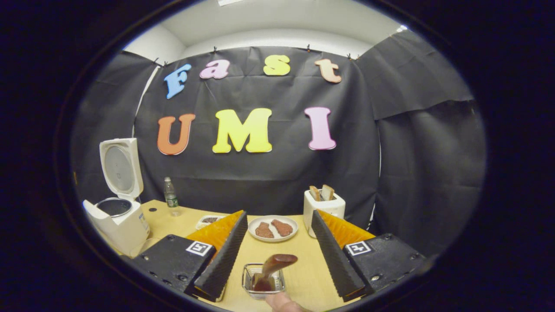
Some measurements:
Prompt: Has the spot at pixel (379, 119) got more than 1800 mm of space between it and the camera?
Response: No.

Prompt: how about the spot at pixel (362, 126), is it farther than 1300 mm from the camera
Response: No.

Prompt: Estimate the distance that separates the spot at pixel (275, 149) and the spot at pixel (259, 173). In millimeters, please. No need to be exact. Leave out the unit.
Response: 180

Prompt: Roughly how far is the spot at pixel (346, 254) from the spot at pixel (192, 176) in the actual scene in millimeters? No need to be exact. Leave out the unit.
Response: 868

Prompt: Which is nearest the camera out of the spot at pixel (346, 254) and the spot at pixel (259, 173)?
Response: spot at pixel (346, 254)

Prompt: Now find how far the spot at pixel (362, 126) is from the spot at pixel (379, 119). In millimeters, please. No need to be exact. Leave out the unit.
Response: 162

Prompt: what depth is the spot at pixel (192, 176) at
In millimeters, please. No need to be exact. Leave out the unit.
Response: 716

